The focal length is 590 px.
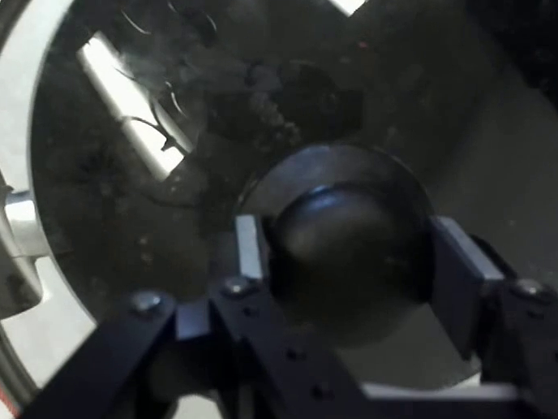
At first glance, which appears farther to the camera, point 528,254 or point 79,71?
point 528,254

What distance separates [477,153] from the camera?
0.204 meters

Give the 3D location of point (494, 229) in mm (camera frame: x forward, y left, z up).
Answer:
(211, -73, -7)

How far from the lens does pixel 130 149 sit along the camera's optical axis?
0.646 ft

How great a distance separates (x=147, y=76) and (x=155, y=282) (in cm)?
7.1

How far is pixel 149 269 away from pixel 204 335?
9.5 centimetres

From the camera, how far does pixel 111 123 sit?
195mm

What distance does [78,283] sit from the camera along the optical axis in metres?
0.207

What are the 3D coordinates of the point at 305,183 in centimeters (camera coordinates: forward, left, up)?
(15.8, -0.7, 0.7)

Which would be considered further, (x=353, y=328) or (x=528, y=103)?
(x=528, y=103)

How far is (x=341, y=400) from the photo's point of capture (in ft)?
0.289

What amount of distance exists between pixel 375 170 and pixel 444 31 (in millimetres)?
64

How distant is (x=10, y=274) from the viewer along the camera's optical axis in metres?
0.207

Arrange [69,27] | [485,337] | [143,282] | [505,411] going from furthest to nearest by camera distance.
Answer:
[143,282]
[69,27]
[485,337]
[505,411]

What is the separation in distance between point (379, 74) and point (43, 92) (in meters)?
0.111

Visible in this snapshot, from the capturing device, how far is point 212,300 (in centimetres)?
12.2

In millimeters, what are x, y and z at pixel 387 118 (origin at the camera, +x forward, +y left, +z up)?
(199, -35, 30)

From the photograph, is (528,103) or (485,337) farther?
(528,103)

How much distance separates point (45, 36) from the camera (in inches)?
7.37

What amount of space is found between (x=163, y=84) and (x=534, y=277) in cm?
14.4

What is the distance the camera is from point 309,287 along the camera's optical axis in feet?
0.503

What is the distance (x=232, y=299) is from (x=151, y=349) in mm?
23

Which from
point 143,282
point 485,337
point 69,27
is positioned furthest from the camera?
point 143,282
